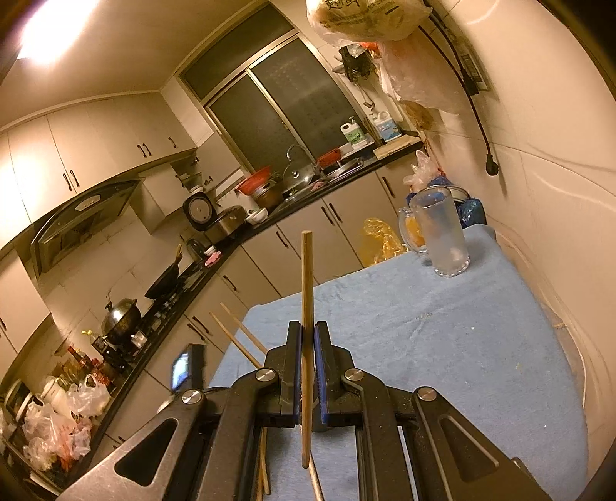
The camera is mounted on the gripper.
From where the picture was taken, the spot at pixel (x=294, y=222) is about one hundred fifty-five centimetres away.
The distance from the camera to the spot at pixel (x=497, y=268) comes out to thirty-one centimetres.
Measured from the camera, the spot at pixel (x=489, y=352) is twenty-three centimetres away.
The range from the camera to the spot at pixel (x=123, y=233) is one hundred thirty-nine centimetres.
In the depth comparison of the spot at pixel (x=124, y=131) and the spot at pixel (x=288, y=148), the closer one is the spot at pixel (x=124, y=131).
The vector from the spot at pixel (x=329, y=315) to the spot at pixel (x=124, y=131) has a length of one hundred ninety-one centimetres.
